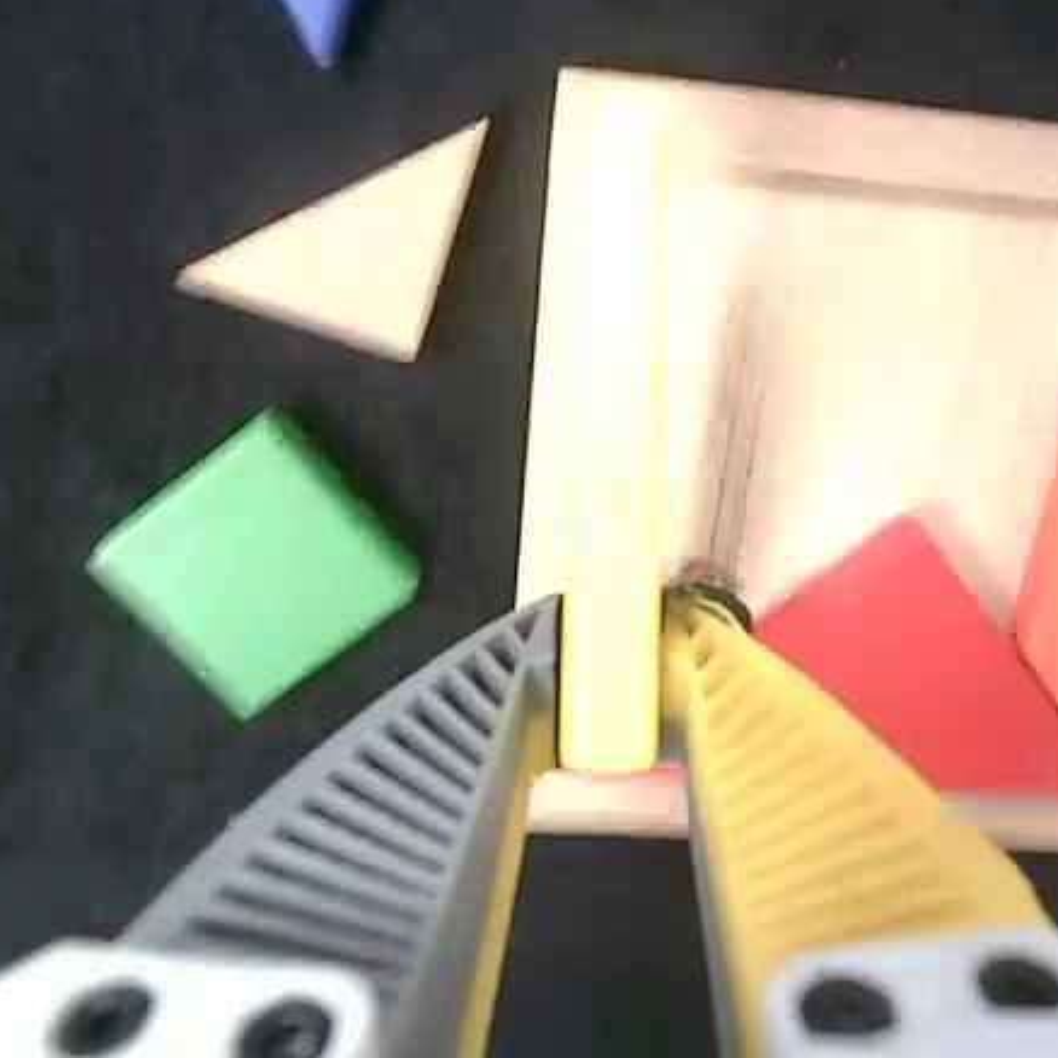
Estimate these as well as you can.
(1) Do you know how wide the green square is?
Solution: 3.7 cm.
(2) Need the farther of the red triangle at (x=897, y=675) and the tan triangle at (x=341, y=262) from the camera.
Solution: The red triangle.
